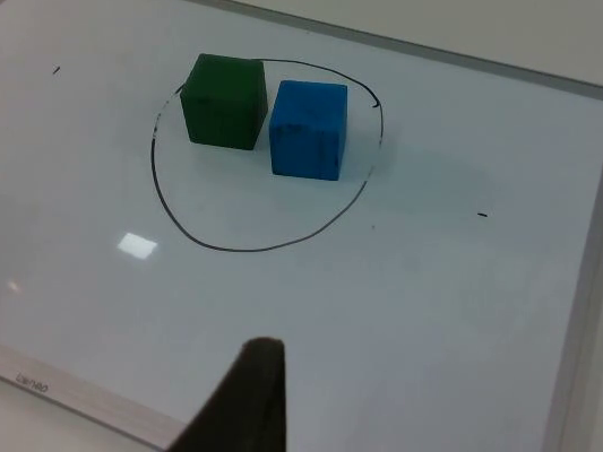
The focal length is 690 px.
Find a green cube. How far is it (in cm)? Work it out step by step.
Pixel: (225, 89)
Edges: (218, 144), (229, 58)
Apparent size = √((229 − 218)² + (144 − 58)²) = 87 px
Actual size ≈ 6.5 cm
Depth = focal length × actual size / apparent size = 690 × 6.5 / 87 = 51.6 cm
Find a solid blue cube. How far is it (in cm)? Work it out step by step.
Pixel: (308, 123)
Edges: (304, 176), (311, 83)
Apparent size = √((311 − 304)² + (176 − 83)²) = 93 px
Actual size ≈ 6.7 cm
Depth = focal length × actual size / apparent size = 690 × 6.7 / 93 = 49.7 cm
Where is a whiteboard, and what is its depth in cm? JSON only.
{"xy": [425, 315], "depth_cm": 42.7}
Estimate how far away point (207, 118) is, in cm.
50.3
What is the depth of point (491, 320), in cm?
42.5
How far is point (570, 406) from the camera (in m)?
0.389
